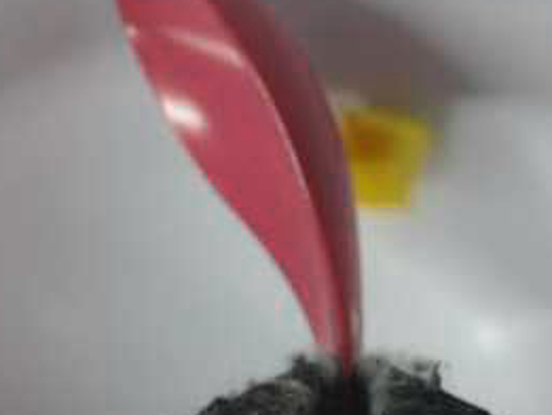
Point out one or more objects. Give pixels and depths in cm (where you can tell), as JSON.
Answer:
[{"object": "yellow hexagonal prism block", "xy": [381, 153], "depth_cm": 22.0}, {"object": "pink-red spoon", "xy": [240, 98]}]

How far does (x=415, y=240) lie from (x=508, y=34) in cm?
3.7

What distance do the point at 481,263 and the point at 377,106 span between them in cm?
3.1

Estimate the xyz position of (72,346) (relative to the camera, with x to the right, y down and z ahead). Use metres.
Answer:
(-0.033, 0.023, 0.227)

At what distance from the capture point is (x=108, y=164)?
0.229 metres

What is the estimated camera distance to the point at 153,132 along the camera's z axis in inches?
9.05

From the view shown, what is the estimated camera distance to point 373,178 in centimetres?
22.0

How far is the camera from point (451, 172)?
227 mm

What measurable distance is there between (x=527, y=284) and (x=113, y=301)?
69mm

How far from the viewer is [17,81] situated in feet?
0.710

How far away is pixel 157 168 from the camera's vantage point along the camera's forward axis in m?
0.231

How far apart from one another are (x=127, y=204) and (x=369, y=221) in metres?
0.040

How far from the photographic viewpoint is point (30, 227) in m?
0.224

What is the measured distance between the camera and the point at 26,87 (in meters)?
0.218

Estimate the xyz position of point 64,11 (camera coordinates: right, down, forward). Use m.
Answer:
(-0.032, -0.030, 0.216)
